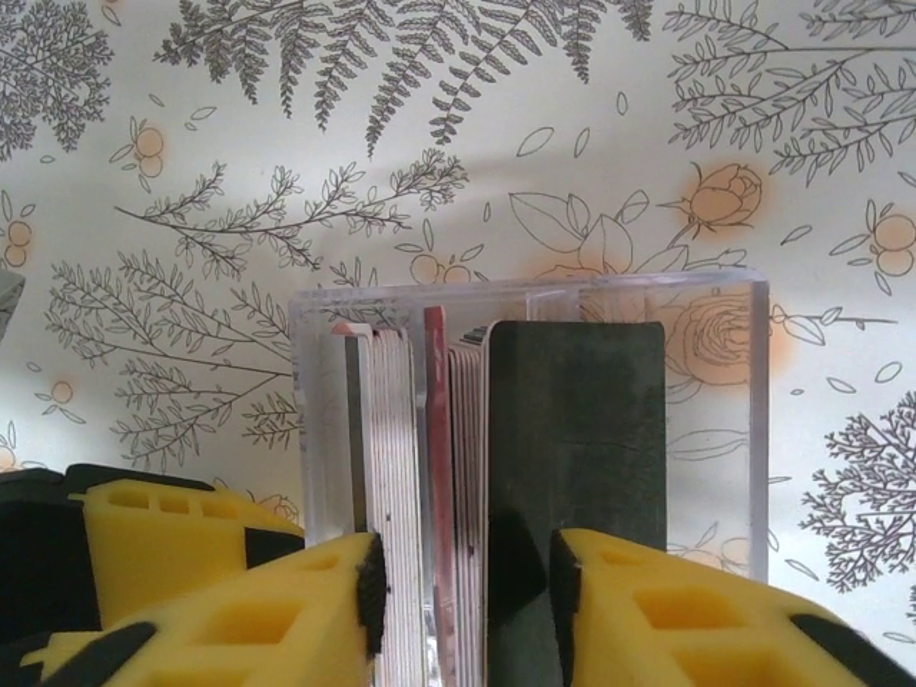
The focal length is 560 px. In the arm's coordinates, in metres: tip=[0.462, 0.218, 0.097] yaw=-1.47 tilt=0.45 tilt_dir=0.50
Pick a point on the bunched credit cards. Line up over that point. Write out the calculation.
Bunched credit cards: at (408, 473)
Where the gripper would land: (480, 531)
Offset right in the picture ≈ -0.016 m
Offset up in the picture ≈ 0.009 m
Picture right, in the arm's axes = (cos(yaw), sin(yaw)) = (cos(-1.47), sin(-1.47)) = (0.101, -0.995)
Picture up, in the arm's axes = (-sin(yaw), cos(yaw)) = (0.995, 0.101)
Move = offset right × picture right + offset up × picture up = -0.016 × (0.101, -0.995) + 0.009 × (0.995, 0.101) = (0.007, 0.017) m
New position = tip + move = (0.462, 0.218) + (0.007, 0.017) = (0.469, 0.235) m
Distance to move = √(0.007² + 0.017²) = 0.018 m
Already lined up (within 0.02 m)? 0.018 < 0.02, so yes
